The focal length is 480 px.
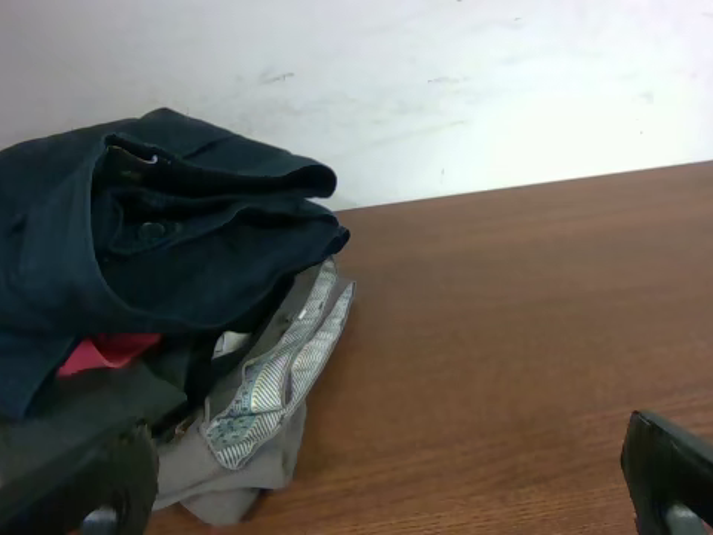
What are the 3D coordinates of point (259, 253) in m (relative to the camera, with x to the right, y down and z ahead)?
(-0.062, -0.009, 0.318)

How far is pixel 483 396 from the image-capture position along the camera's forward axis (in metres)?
0.323

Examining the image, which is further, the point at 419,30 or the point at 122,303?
the point at 419,30

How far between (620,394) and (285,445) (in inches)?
8.61

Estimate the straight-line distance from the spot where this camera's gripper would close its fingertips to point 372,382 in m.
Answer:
0.260

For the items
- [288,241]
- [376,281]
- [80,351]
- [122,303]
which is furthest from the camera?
[376,281]

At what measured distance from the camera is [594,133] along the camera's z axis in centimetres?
59.4

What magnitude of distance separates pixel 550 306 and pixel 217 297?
0.882 ft

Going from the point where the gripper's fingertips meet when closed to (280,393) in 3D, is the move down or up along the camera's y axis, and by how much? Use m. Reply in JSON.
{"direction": "down", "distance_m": 0.043}

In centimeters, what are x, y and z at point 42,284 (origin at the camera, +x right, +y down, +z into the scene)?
(-13.6, 0.7, 22.0)

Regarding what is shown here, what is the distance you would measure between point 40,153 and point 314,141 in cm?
29.0

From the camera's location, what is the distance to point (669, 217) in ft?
1.637

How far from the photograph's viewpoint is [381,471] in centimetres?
28.5

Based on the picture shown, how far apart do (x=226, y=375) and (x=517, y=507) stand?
0.606 feet

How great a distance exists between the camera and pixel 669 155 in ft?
2.005

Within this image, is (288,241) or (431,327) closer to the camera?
(288,241)

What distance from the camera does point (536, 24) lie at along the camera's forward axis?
1.738 feet

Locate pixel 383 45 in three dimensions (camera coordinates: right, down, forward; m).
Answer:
(0.031, -0.248, 0.536)

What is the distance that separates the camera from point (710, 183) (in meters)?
0.556

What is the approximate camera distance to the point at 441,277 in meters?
0.459

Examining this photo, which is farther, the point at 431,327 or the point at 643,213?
the point at 643,213

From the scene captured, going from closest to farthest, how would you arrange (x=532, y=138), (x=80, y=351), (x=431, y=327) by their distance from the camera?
(x=80, y=351) → (x=431, y=327) → (x=532, y=138)

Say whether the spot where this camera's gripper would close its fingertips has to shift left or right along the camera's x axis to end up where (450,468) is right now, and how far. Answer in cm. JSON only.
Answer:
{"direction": "right", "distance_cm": 4.9}

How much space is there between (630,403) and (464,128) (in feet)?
1.275

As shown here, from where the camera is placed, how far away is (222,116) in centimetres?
56.8

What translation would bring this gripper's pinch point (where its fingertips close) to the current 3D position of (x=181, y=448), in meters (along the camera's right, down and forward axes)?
(-0.094, 0.057, 0.153)

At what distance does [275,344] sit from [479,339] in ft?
0.513
